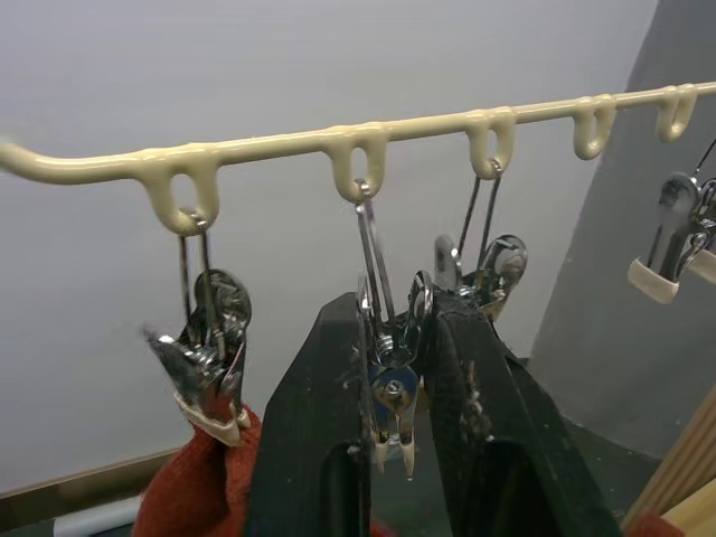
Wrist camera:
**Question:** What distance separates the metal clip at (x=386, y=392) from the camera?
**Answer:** ~9.8 cm

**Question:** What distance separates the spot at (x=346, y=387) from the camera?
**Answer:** ~6.6 cm

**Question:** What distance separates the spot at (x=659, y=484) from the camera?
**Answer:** ~48.9 cm

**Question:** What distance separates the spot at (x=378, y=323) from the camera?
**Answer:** ~9.7 cm

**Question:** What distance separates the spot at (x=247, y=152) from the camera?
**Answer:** ~9.6 cm

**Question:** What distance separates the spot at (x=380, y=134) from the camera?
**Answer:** ~9.7 cm

